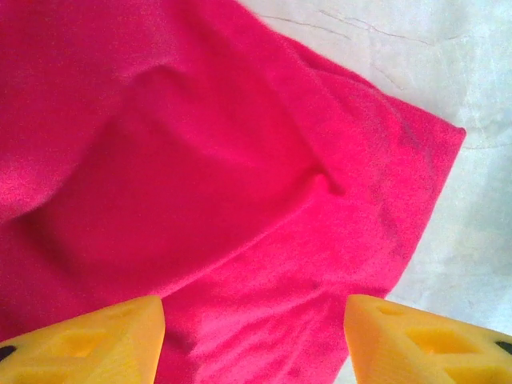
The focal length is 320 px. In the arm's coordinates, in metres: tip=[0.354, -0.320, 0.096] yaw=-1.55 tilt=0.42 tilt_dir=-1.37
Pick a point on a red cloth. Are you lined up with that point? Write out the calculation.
Red cloth: pixel (193, 160)
Spot straight below the gripper: (198, 222)
Error right in the picture ≈ 0.001 m
Error up in the picture ≈ 0.029 m
Picture right, in the arm's axes = (cos(yaw), sin(yaw)) = (cos(-1.55), sin(-1.55)) = (0.021, -1.000)
Picture up, in the arm's axes = (-sin(yaw), cos(yaw)) = (1.000, 0.021)
Move = error right × picture right + error up × picture up = 0.001 × (0.021, -1.000) + 0.029 × (1.000, 0.021) = (0.029, 0.000) m
Goal = tip + move = (0.354, -0.320) + (0.029, 0.000) = (0.383, -0.320) m
Distance to move = √(0.029² + 0.000²) = 0.029 m
Lined up (within 0.02 m)? 0.029 ≥ 0.02, so no
